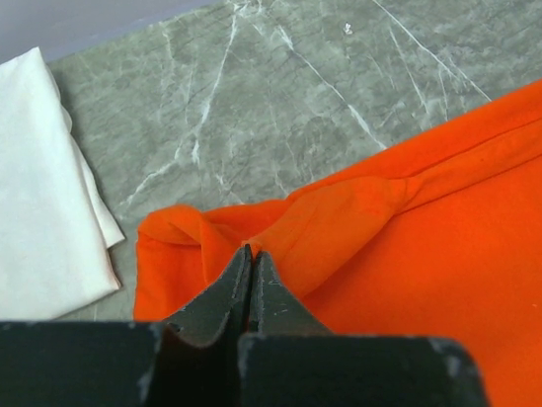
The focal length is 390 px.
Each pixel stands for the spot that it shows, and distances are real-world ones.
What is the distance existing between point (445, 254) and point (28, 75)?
1.203ft

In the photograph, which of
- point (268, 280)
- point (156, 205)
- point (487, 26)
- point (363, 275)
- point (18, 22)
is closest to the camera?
point (268, 280)

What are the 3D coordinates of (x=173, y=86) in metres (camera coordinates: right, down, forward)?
(-0.089, -0.107, 0.354)

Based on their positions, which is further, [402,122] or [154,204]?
[402,122]

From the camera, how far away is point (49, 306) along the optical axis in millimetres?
270

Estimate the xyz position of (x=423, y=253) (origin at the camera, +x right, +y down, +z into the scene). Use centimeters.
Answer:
(11.4, 3.7, 28.8)

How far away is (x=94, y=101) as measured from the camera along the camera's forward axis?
13.80 inches

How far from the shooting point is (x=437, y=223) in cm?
29.6

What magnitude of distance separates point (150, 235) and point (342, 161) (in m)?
0.16

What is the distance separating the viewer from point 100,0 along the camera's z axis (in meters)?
0.35

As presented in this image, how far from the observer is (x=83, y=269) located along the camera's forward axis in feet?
0.92

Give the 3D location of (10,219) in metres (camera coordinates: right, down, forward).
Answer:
(-0.195, 0.012, 0.286)

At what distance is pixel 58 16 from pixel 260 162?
8.81 inches

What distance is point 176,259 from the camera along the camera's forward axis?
0.28m

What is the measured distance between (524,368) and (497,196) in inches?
5.01

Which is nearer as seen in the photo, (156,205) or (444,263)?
(444,263)

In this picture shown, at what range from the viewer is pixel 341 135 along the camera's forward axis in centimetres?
33.1

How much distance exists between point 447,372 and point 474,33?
0.42 m

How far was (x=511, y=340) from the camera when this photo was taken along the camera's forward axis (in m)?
0.27

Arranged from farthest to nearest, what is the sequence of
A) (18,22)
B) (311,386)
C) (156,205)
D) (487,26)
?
(487,26), (18,22), (156,205), (311,386)

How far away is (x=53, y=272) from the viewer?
27.6cm

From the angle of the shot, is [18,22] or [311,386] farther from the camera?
[18,22]

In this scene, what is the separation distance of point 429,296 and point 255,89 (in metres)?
0.23
